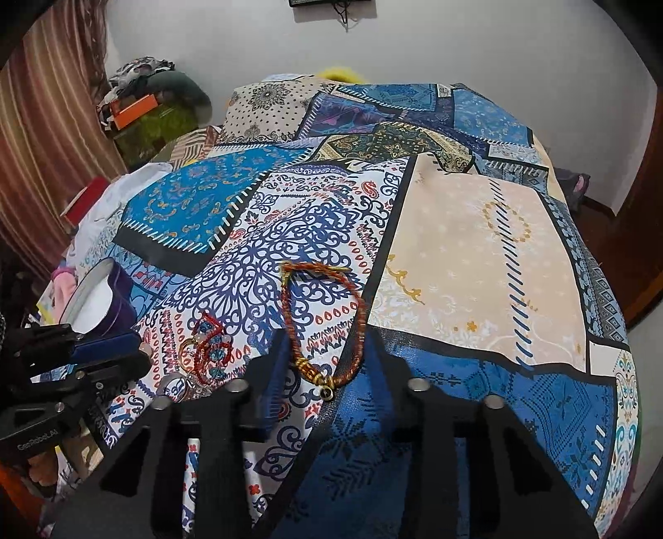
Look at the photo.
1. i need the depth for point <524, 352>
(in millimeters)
It's roughly 111 mm from the lens.
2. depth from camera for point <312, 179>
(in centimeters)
Point <312, 179> sits about 26.0 cm away.
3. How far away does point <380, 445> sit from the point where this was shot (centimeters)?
Estimated at 8.1 cm.
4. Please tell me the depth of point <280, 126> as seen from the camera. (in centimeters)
Around 47.9 cm.
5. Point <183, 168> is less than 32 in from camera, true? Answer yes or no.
Yes.
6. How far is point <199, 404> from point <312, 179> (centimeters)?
About 24.1 cm, straight-line.
